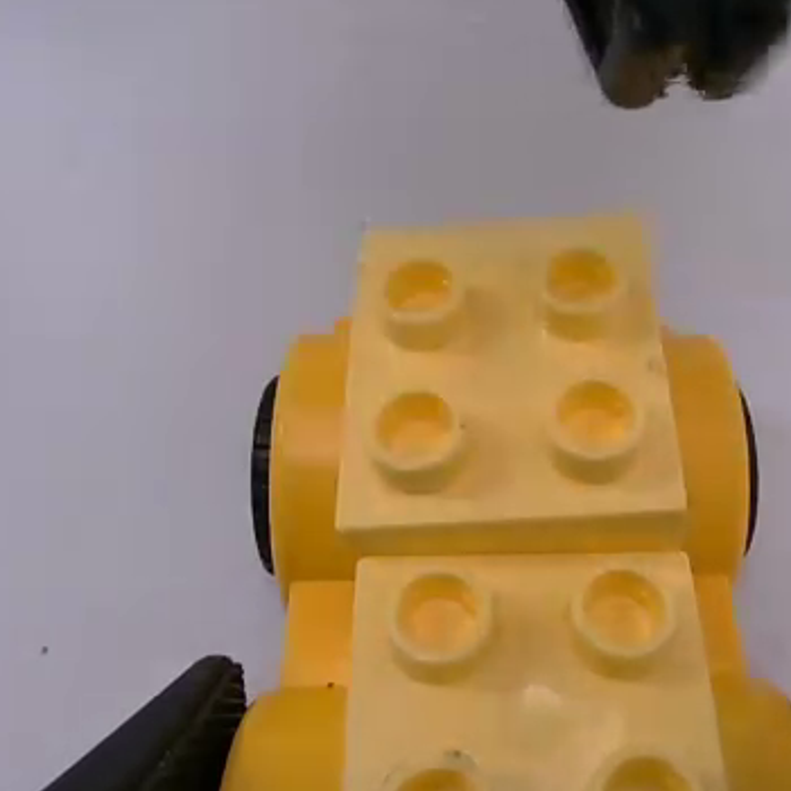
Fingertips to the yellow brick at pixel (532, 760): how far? 2.5 cm.
